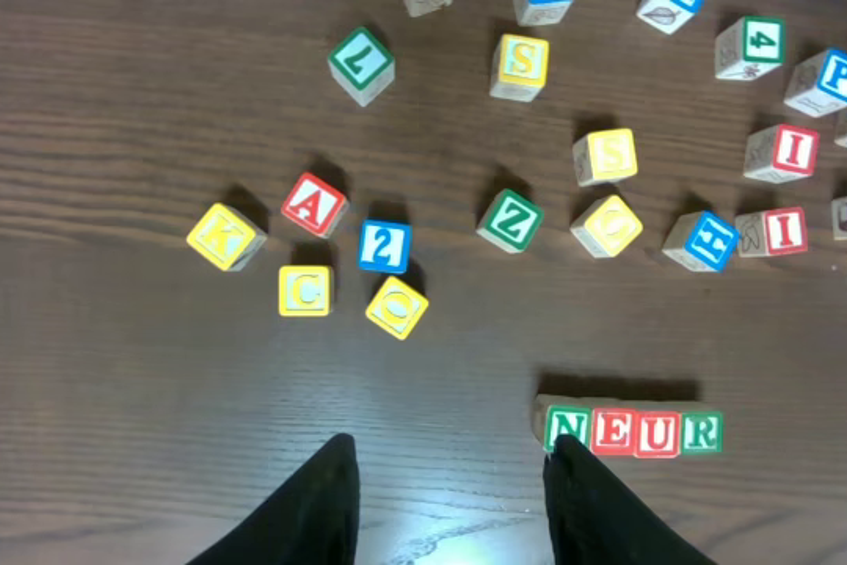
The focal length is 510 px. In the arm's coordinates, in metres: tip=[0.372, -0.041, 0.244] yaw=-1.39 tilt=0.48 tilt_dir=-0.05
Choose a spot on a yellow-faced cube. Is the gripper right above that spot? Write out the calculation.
Yellow-faced cube: pixel (397, 308)
Spot straight below the gripper: (402, 340)
Gap right in the picture ≈ -0.003 m
Gap up in the picture ≈ 0.020 m
Picture right, in the arm's axes = (cos(yaw), sin(yaw)) = (cos(-1.39), sin(-1.39)) = (0.180, -0.984)
Picture up, in the arm's axes = (-sin(yaw), cos(yaw)) = (0.984, 0.180)
Move = gap right · picture right + gap up · picture up = -0.003 · (0.180, -0.984) + 0.020 · (0.984, 0.180) = (0.019, 0.007) m
Target = tip + move = (0.372, -0.041) + (0.019, 0.007) = (0.391, -0.034) m
Distance to move = √(0.019² + 0.007²) = 0.02025 m
Lined up (within 0.02 m)? 0.02025 ≥ 0.02, so no
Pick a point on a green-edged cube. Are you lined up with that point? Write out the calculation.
Green-edged cube: pixel (512, 220)
Spot straight below the gripper: (402, 340)
Gap right in the picture ≈ 0.068 m
Gap up in the picture ≈ 0.075 m
Picture right, in the arm's axes = (cos(yaw), sin(yaw)) = (cos(-1.39), sin(-1.39)) = (0.180, -0.984)
Picture up, in the arm's axes = (-sin(yaw), cos(yaw)) = (0.984, 0.180)
Move = gap right · picture right + gap up · picture up = 0.068 · (0.180, -0.984) + 0.075 · (0.984, 0.180) = (0.086, -0.053) m
Target = tip + move = (0.372, -0.041) + (0.086, -0.053) = (0.458, -0.094) m
Distance to move = √(0.086² + (-0.053)²) = 0.101 m
Lined up (within 0.02 m)? 0.101 ≥ 0.02, so no
